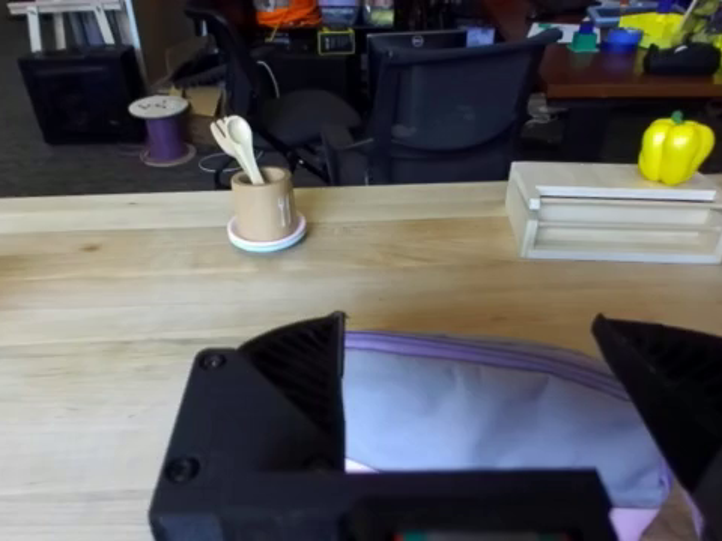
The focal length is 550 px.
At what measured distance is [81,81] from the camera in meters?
2.914

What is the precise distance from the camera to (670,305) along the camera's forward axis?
17.02 inches

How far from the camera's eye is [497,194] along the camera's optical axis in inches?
22.91

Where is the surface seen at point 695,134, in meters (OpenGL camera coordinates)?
(0.302, 0.123, -0.503)

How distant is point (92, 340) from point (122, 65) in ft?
9.674

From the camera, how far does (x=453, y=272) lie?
47.1cm

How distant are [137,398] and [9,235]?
279 millimetres

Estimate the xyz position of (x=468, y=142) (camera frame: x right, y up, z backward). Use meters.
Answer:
(0.270, 0.323, -1.386)

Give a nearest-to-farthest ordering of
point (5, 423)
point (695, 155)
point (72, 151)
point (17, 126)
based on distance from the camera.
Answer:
point (5, 423)
point (695, 155)
point (72, 151)
point (17, 126)

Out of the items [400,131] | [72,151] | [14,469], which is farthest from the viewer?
[72,151]

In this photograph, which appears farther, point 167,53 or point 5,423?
point 167,53

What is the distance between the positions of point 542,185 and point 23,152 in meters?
2.921

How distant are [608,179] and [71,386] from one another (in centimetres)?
49.1

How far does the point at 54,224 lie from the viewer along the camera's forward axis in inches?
21.40

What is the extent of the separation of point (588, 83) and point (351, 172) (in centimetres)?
64.6

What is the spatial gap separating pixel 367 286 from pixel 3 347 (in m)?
0.284

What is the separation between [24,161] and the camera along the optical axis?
2632mm

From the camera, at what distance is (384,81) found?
1.263 m

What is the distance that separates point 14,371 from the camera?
38.8 centimetres

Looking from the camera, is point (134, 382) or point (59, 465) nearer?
point (59, 465)

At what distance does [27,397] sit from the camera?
0.369m

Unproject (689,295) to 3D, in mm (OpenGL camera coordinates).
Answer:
(263, -20, -444)

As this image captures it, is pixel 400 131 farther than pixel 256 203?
Yes
